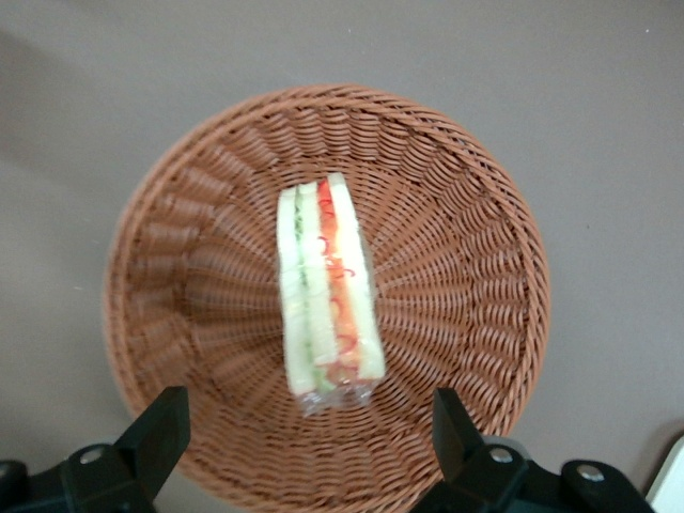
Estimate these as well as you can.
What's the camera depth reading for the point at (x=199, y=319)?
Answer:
I'd estimate 30.7 centimetres.
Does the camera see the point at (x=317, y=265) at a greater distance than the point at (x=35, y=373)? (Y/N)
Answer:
N.
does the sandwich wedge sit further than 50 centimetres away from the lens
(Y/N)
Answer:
N.
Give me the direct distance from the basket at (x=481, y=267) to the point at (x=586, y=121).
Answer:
Best guess: 14.7 centimetres.
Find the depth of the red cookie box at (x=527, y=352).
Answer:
I can't find the red cookie box in this picture.
